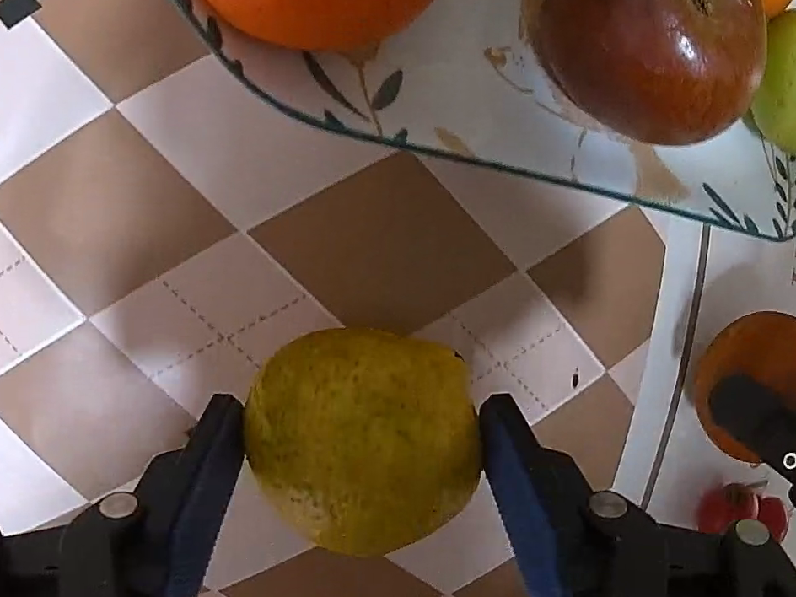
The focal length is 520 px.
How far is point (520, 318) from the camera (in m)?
0.154
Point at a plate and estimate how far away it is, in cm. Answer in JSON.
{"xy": [455, 85], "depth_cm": 13.1}
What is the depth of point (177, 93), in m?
0.130
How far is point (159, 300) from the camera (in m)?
0.135
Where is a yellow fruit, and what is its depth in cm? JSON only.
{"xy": [362, 439], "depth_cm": 9.0}
